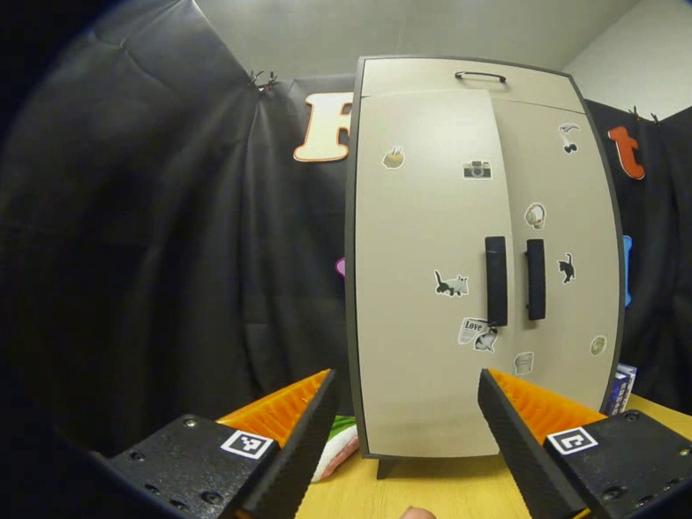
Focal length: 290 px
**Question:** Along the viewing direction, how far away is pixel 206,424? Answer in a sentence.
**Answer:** It's roughly 3.0 inches from the lens.

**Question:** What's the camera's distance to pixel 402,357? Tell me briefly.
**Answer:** Estimated at 15.1 inches.

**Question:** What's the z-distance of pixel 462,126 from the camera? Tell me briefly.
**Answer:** About 15.3 inches from the camera.

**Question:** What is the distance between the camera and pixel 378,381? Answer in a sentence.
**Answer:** The camera is 15.4 inches from pixel 378,381.

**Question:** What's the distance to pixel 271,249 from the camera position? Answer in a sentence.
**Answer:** The camera is 33.3 inches from pixel 271,249.

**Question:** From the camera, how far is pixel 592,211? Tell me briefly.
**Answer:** Approximately 13.9 inches.

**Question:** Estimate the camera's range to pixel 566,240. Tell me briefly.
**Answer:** Around 14.3 inches.

